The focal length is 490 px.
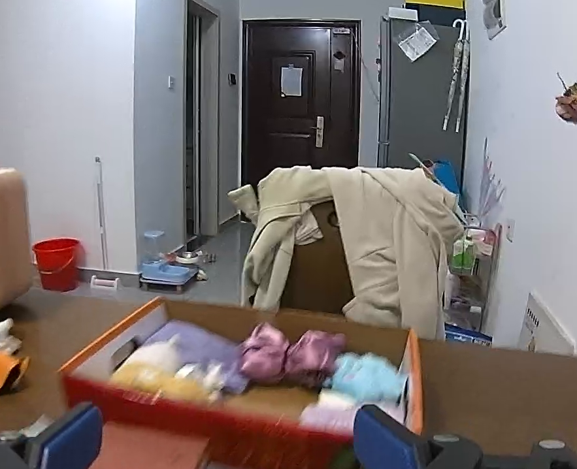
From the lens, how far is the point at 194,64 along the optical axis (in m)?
3.83

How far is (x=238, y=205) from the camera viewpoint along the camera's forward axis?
4.268 ft

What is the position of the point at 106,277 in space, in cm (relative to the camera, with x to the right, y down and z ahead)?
(-118.6, 27.1, 302.5)

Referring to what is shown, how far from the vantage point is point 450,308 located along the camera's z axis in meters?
2.09

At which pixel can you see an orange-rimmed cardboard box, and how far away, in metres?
(413,382), 0.431 metres

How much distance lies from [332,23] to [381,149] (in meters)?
2.10

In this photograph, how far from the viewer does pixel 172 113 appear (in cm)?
335.0

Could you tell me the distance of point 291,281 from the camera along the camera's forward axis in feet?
4.05

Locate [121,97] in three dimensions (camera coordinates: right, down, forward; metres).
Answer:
(-0.986, -0.858, 2.751)

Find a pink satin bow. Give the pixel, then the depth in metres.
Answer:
[287, 354], 0.538 metres

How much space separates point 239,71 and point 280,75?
1.373ft

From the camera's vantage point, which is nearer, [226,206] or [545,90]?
[545,90]

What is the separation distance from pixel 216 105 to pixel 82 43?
5.487 feet

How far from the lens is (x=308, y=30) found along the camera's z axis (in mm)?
4555

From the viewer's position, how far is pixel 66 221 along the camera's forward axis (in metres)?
3.00

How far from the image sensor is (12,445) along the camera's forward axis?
0.08 m

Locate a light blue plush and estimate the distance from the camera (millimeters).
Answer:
(364, 370), 515 millimeters

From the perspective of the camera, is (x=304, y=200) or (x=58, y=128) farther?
(x=58, y=128)

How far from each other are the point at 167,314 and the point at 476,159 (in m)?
2.34

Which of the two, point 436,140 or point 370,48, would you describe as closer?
point 436,140
